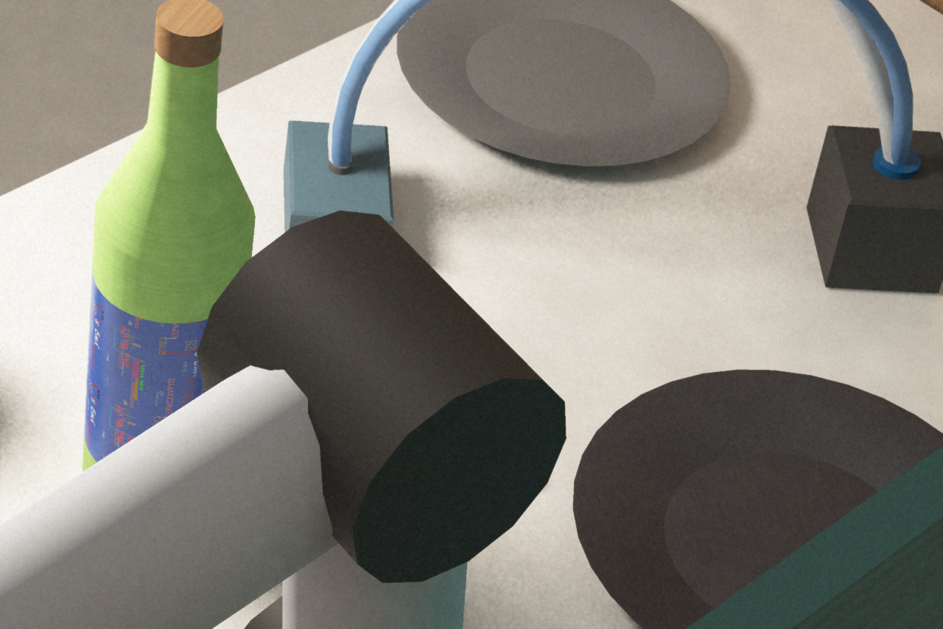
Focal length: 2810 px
Judging by eye, the bottle @ (163, 241) is 1.3 m from the camera.
The plate @ (567, 76) lies at roughly 1.8 m from the camera.
The surface at (614, 517) lies at roughly 1.5 m from the camera.
The range from the camera to the surface at (768, 504) is 1.5 m.
The surface at (489, 563) and the surface at (391, 606) differ in depth, and the closer of them is the surface at (391, 606).
The estimated depth of the surface at (672, 51) from the camera is 1.8 m.
Judging by eye, the surface at (74, 389) is 1.5 m from the camera.
